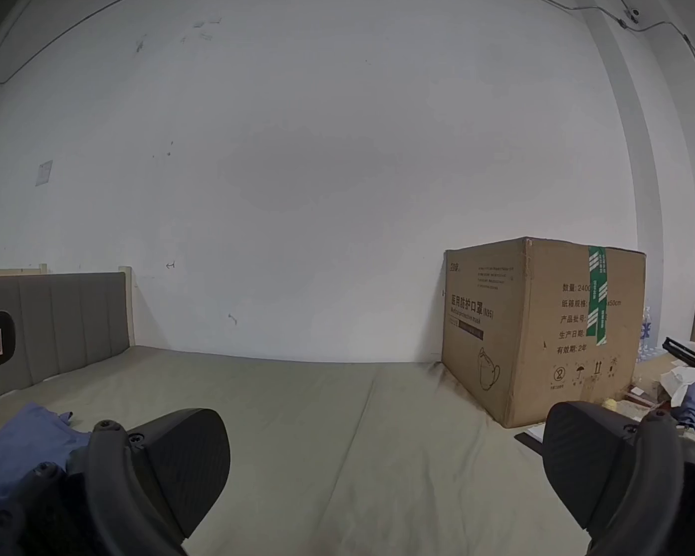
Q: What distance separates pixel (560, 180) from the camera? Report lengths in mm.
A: 1184
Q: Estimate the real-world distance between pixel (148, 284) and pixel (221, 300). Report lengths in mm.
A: 417
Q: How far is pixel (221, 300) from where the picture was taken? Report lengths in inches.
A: 46.3
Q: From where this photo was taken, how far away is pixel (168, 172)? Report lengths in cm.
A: 115.4
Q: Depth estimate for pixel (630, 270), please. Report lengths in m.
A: 0.562
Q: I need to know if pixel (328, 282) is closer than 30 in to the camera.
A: nope
